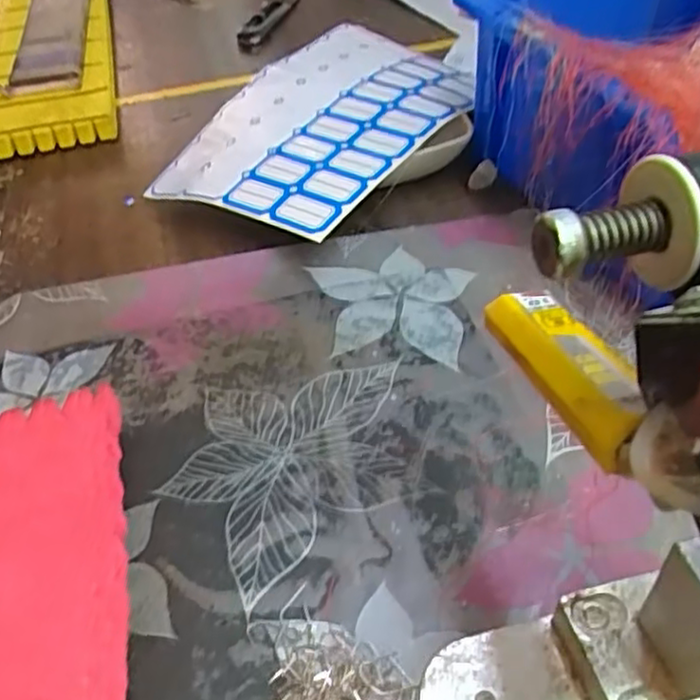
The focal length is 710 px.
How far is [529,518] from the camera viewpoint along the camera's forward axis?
0.21 meters

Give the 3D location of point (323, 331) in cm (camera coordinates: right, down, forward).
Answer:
(-1.0, -0.7, 27.9)

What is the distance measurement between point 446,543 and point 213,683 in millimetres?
75

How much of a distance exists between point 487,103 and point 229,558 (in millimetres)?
231

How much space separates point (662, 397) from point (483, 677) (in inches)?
3.73

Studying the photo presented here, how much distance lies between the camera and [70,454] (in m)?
0.22

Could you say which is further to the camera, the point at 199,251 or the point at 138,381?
the point at 199,251

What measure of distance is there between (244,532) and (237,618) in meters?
0.03

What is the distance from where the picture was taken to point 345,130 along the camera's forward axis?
13.63 inches

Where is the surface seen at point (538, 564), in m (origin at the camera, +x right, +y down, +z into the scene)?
(0.054, 0.061, 0.202)

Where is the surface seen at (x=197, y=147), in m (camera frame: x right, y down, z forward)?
(-0.079, -0.105, 0.366)

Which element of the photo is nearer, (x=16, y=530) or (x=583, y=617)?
(x=583, y=617)

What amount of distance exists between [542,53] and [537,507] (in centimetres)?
17.0

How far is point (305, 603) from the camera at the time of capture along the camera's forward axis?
0.654 ft

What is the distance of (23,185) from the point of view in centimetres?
38.1

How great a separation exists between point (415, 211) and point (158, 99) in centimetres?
20.6

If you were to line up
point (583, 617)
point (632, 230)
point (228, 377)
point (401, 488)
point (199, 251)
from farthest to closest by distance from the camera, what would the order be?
point (199, 251)
point (228, 377)
point (401, 488)
point (583, 617)
point (632, 230)

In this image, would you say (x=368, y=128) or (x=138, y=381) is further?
(x=368, y=128)

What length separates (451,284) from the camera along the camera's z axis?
29.3cm

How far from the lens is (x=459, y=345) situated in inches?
10.62

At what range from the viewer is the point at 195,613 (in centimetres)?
19.9

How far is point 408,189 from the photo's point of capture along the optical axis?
350mm

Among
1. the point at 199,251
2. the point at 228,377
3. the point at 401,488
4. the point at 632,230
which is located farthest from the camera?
the point at 199,251
